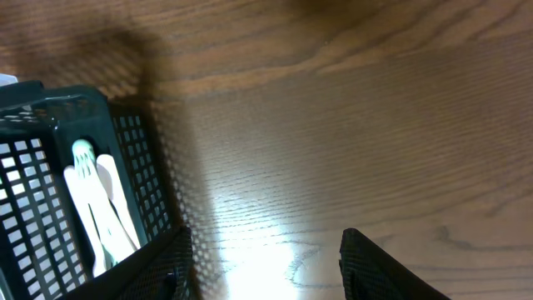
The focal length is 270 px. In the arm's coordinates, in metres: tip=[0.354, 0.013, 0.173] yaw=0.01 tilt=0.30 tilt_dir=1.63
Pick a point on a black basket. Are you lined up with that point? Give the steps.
Black basket: pixel (48, 117)
Spot straight below the gripper: (268, 160)
Error right in the picture ≈ -0.196 m
Error up in the picture ≈ 0.045 m
Picture right, in the arm's axes = (cos(yaw), sin(yaw)) = (cos(0.01), sin(0.01)) = (1.000, 0.010)
Picture up, in the arm's axes = (-sin(yaw), cos(yaw)) = (-0.010, 1.000)
Move = error right × picture right + error up × picture up = -0.196 × (1.000, 0.010) + 0.045 × (-0.010, 1.000) = (-0.196, 0.043) m
Target = tip + move = (0.354, 0.013) + (-0.196, 0.043) = (0.158, 0.056) m
Length of the move = √((-0.196)² + 0.043²) = 0.201 m
Lined up (within 0.02 m)? 0.201 ≥ 0.02, so no
